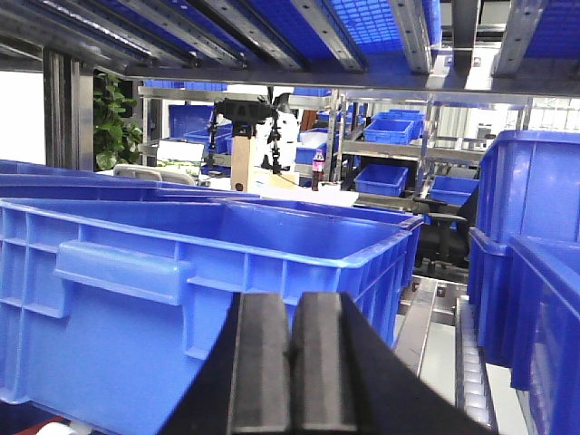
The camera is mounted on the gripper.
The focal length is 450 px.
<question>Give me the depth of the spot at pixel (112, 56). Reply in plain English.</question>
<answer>The depth of the spot at pixel (112, 56) is 1202 millimetres.</answer>
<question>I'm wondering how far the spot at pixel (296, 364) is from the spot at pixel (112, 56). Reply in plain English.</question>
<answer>The spot at pixel (112, 56) and the spot at pixel (296, 364) are 1281 millimetres apart.</answer>
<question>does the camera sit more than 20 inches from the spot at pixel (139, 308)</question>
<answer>no</answer>
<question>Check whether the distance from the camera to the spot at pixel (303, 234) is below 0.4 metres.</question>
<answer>no</answer>
